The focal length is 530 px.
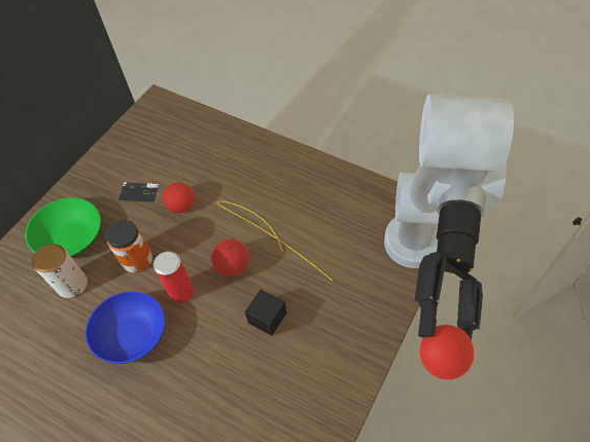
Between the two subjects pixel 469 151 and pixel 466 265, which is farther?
pixel 466 265

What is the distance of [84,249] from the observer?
1.19 metres

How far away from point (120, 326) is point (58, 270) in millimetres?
165

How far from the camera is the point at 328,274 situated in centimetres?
116.9

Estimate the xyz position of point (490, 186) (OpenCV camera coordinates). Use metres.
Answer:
(0.313, -0.055, 0.839)

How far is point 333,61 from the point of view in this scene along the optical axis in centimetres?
273.3

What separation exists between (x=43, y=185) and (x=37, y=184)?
2.1 centimetres

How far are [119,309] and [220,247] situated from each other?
24.7 cm

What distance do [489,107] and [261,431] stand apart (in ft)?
2.28

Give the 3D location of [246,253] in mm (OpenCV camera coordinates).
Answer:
(-102, 70, 1144)

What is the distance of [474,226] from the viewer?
81.4cm

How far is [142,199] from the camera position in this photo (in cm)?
130.5

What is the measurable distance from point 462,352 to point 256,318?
45.8 cm

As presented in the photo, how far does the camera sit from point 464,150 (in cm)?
70.8

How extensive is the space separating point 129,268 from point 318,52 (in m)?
1.92

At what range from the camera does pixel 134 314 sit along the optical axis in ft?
3.71

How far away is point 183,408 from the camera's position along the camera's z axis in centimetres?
101.8

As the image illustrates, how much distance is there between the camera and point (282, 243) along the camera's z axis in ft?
4.00

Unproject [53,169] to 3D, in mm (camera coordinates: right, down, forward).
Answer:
(-648, -137, 1485)
